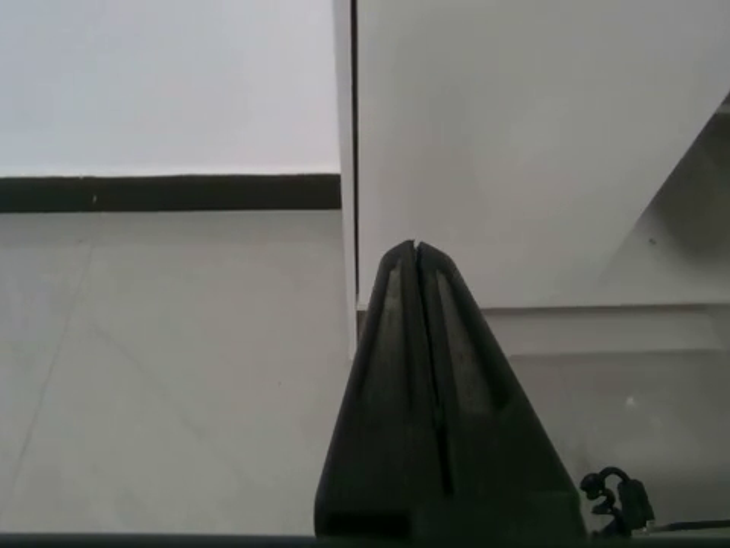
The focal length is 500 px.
What distance is the point at column 230, row 396 from the camera at in cm?
Answer: 55.5
Depth of the point at column 516, row 98 from the viewer in cm?
Answer: 28.9
How far back from the lens is the point at column 195, row 227 in cm?
Answer: 67.7
Would you say the point at column 645, row 390 lies more than 100 centimetres from where the camera is? Answer yes or no.
Answer: no
So how far away from us is the point at column 698, row 480 in this picture in cm?
Answer: 51.9
i need the depth for the point at column 714, row 475
Give it in cm.
Answer: 52.2
How far away from the viewer does the point at column 251, row 430 sit in cm?
Answer: 53.6
